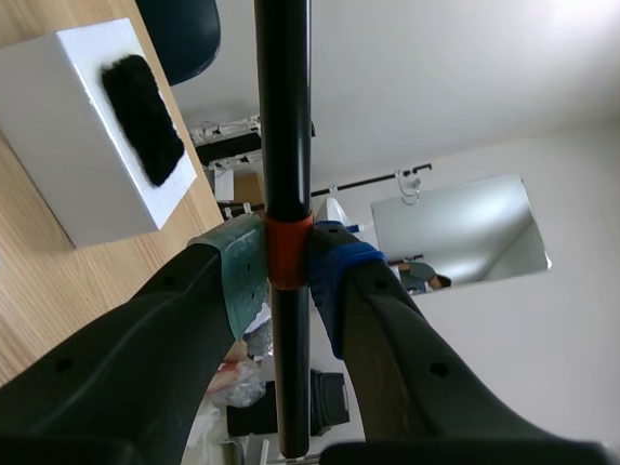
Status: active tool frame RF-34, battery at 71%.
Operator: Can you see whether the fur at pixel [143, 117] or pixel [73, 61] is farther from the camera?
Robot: fur at pixel [143, 117]
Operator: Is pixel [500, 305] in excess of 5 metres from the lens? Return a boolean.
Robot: False
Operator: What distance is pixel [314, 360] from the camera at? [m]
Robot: 2.41
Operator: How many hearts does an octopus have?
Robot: An octopus has three hearts.
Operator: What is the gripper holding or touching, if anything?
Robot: A black rod, at its orange-red band
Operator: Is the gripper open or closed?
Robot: The gripper is closed around an object.
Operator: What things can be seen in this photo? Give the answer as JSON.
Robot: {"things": ["gripper fingers", "black rod with an orange-red band", "white block with a black fuzzy patch", "wooden surface", "mirror", "wall-mounted rail with hooks", "clear plastic bag", "white wall"]}
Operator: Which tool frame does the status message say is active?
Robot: RF-34
